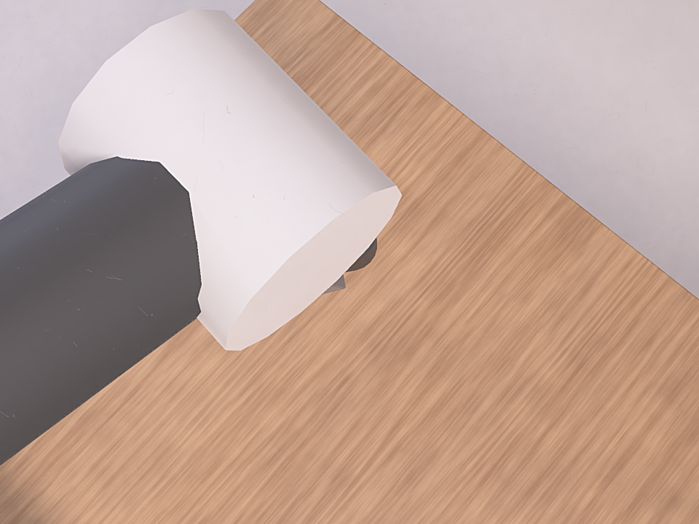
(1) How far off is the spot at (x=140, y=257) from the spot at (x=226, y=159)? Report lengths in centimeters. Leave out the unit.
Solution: 5.1
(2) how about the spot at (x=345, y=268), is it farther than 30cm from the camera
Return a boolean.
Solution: true
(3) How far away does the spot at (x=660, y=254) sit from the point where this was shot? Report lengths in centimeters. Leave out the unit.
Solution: 155.3
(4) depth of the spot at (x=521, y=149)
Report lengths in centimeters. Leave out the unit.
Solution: 160.1
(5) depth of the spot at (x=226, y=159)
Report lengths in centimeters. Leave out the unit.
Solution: 35.8
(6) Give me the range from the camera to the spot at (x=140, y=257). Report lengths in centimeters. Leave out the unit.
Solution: 35.0
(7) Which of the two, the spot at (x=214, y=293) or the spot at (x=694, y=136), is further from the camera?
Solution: spot at (x=694, y=136)
